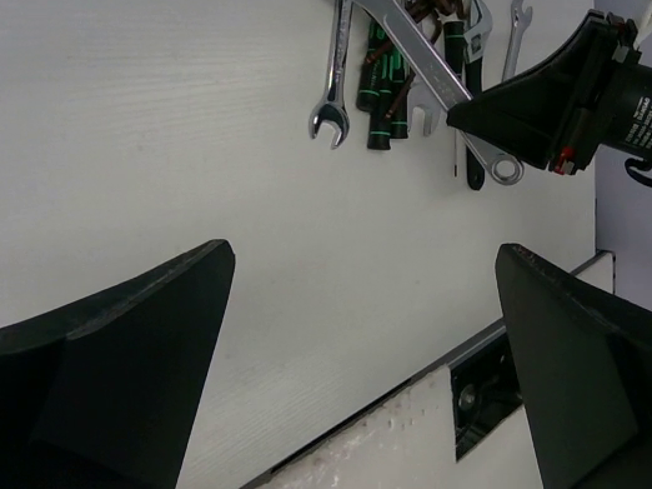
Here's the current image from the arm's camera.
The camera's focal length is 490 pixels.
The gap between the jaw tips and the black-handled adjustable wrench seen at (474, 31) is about 37.6 centimeters.
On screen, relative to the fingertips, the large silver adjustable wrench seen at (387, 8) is higher.
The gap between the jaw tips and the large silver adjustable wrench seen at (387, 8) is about 24.9 centimeters.
